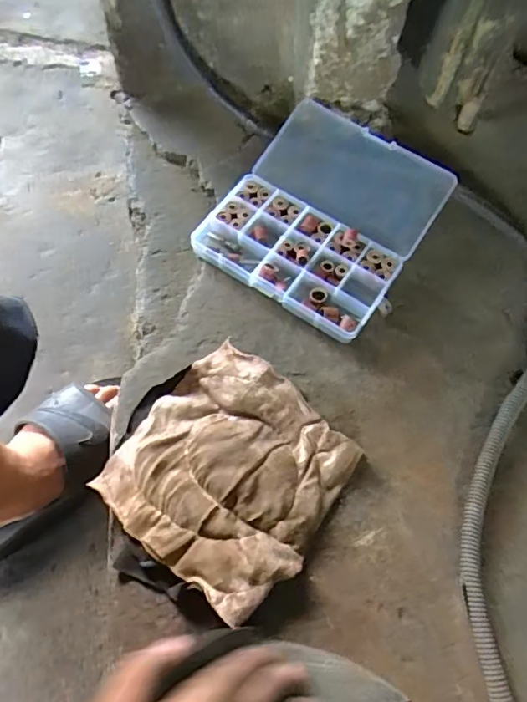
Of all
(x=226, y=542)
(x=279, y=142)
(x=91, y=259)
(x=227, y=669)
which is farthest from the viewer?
(x=91, y=259)

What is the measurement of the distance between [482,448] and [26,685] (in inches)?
19.99

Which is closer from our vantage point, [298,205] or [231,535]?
[231,535]

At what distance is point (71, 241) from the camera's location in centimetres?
74.6

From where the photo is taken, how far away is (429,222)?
475mm

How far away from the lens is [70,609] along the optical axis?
553mm

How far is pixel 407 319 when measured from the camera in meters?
0.455

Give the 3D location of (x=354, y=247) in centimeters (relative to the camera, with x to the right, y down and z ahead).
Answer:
(8.2, -9.4, 46.5)

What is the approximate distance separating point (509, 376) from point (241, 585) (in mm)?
275

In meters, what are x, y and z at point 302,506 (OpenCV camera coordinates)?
(0.028, 0.112, 0.370)

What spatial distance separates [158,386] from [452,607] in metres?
0.270

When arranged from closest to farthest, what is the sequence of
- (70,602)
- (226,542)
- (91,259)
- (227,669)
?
(227,669)
(226,542)
(70,602)
(91,259)

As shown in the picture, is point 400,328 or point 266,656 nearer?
point 266,656

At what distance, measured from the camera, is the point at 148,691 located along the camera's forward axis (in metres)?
0.258

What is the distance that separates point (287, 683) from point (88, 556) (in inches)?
13.75

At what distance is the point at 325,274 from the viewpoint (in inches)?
18.03

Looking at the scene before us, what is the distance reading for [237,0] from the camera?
467 mm

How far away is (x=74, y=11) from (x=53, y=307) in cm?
64.8

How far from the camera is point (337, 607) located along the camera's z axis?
0.357 meters

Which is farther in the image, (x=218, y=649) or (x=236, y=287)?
(x=236, y=287)

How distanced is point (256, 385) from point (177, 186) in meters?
0.239

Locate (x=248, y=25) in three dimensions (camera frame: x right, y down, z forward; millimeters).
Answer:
(-15, -313, 492)

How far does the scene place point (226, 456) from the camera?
0.378 meters
